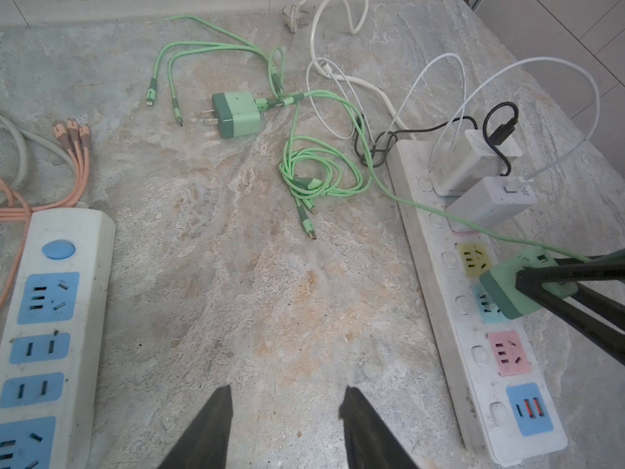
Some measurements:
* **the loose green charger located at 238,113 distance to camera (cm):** 29
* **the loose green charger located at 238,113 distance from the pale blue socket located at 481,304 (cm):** 31
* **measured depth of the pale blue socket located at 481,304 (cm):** 27
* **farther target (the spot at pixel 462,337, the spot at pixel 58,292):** spot at pixel 462,337
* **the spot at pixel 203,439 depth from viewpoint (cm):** 6
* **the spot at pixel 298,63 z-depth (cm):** 39
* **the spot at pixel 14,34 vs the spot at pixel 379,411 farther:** spot at pixel 14,34
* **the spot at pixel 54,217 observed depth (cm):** 19
